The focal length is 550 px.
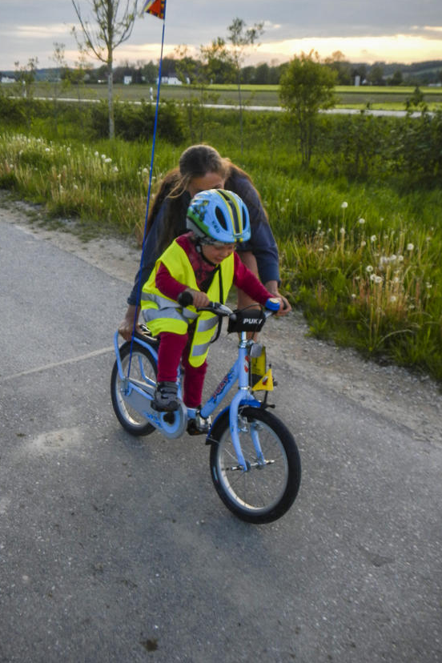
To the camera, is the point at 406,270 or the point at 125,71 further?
the point at 125,71

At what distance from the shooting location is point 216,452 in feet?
9.57

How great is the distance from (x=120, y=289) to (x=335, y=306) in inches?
91.0

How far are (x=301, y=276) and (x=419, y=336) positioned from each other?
5.03 ft

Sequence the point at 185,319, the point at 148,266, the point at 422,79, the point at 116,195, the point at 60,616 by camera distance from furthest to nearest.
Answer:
the point at 422,79 > the point at 116,195 > the point at 148,266 > the point at 185,319 > the point at 60,616

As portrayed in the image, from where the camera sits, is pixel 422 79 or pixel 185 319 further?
pixel 422 79

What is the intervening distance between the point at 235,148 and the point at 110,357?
12310 millimetres

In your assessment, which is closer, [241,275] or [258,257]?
[241,275]

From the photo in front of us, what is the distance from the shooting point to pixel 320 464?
3395 mm

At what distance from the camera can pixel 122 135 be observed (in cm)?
1623

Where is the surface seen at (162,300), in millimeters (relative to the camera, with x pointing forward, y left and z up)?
(2800, 299, 158)

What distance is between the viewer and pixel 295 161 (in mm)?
12973

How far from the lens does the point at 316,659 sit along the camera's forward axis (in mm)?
2205

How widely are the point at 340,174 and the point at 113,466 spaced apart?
31.7ft

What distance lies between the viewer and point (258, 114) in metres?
21.0

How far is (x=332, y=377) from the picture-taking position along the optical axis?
4416 mm

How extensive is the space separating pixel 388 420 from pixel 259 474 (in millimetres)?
1310

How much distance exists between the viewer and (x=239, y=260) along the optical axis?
2.95 meters

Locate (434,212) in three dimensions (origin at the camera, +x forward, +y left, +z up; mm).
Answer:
(8252, -3170, 1766)

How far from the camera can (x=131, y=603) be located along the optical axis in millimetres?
2391

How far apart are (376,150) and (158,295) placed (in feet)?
31.4

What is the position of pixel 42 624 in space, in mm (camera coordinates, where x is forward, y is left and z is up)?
(2264, 753, -1241)

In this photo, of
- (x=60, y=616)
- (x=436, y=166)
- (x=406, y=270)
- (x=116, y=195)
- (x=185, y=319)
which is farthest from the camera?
(x=436, y=166)
